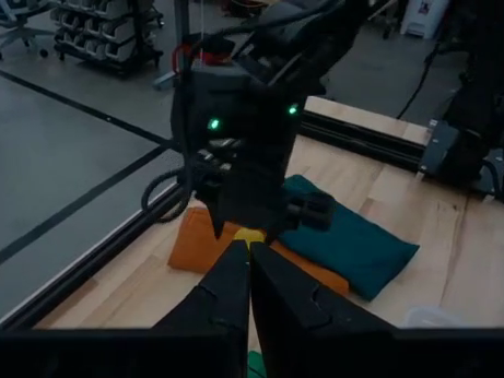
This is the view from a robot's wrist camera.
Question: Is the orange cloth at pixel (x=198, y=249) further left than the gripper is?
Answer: yep

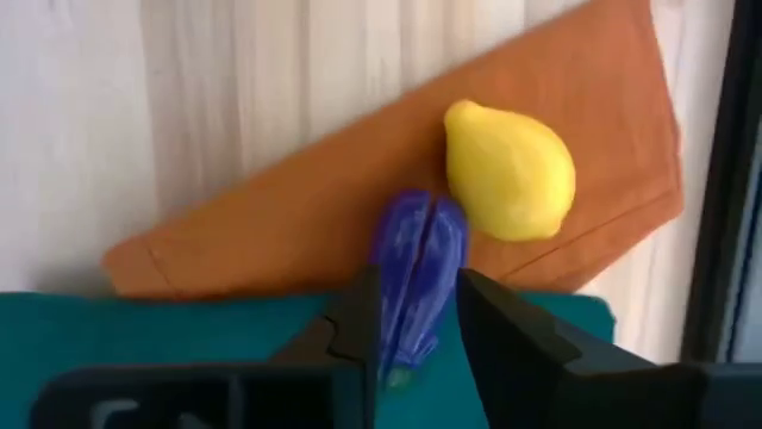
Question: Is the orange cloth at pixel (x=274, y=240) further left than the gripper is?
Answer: yep

